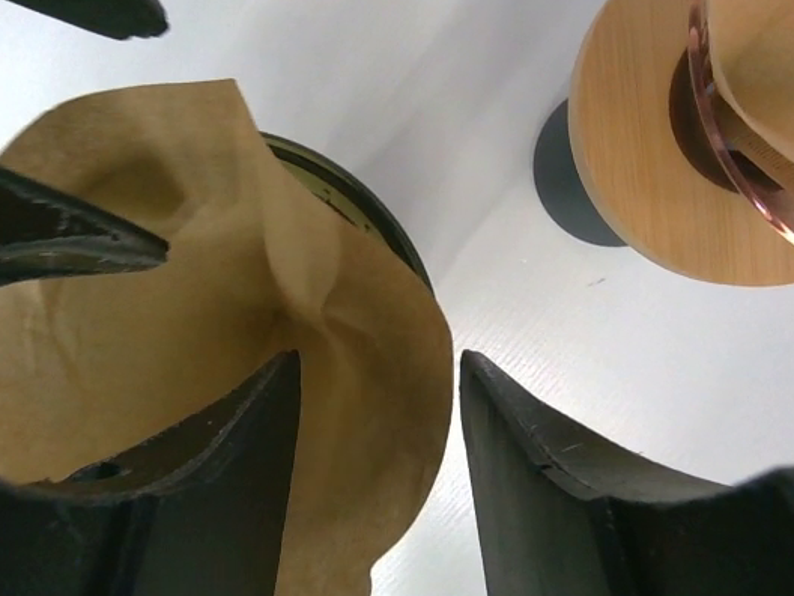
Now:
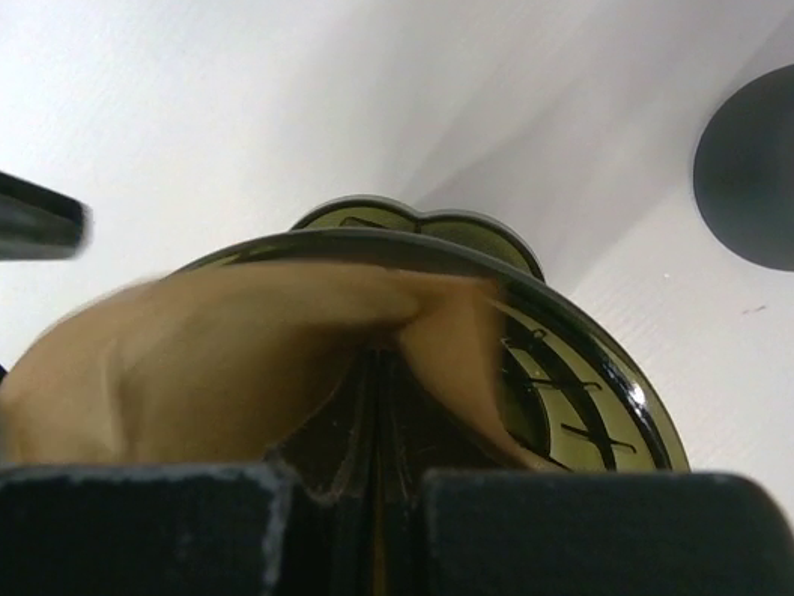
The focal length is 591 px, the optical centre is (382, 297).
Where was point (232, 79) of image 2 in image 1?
hidden
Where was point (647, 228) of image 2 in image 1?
[503, 222]
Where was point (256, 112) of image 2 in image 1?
hidden
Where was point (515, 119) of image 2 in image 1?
[385, 140]
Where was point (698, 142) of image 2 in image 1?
[534, 148]
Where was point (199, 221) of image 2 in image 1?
hidden
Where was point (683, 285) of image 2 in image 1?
[538, 267]
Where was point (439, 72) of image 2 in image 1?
[317, 105]
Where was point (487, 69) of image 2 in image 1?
[358, 101]
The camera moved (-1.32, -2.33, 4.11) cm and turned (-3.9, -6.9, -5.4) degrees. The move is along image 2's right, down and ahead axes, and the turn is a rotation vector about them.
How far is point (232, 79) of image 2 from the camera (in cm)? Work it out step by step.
Match in image 1: hidden, so can't triangulate
Depth ~ 30.5 cm
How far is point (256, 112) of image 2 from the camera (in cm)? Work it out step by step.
Match in image 1: hidden, so can't triangulate
Depth ~ 30.5 cm
